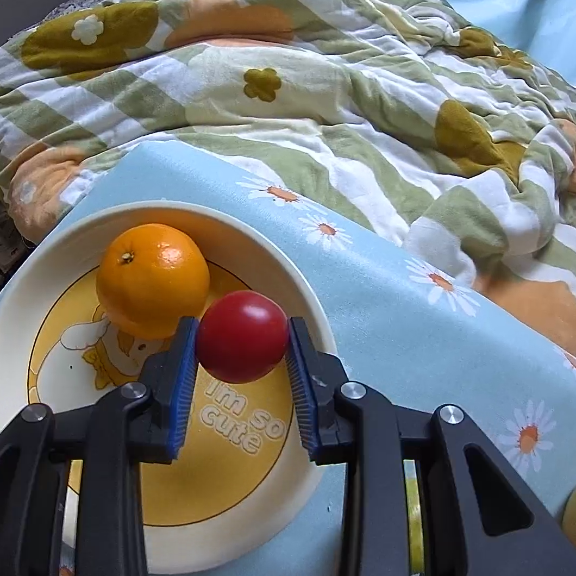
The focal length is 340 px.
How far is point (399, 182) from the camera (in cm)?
42.6
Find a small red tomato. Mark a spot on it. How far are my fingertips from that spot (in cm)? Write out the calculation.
Where the fingertips would meet: at (242, 335), depth ≈ 12.9 cm
Small red tomato: at (243, 334), depth ≈ 10.3 cm
Ahead = object depth − fingertip depth = 10.3 − 12.9 = -2.6 cm
Right of the fingertips ≈ 0.0 cm
Down from the fingertips ≈ -0.8 cm
Total distance = √(ahead² + right² + down²) = √((-2.6)² + 0.0² + (-0.8)²) = 2.7 cm
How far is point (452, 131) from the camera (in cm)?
42.1
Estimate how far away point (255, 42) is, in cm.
56.9
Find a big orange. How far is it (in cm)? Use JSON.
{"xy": [152, 275], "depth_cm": 14.3}
